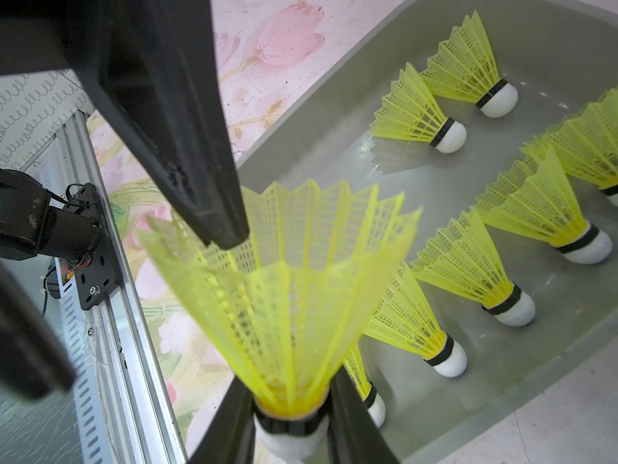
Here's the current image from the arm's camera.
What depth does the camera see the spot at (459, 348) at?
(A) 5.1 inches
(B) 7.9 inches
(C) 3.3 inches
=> B
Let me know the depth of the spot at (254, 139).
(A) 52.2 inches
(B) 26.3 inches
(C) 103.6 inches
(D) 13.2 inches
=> D
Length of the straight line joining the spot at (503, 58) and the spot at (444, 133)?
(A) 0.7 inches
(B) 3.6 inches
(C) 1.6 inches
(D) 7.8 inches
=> B
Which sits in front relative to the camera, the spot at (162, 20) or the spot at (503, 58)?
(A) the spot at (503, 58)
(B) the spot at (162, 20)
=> B
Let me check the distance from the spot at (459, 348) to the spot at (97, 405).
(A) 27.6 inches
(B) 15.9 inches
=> B
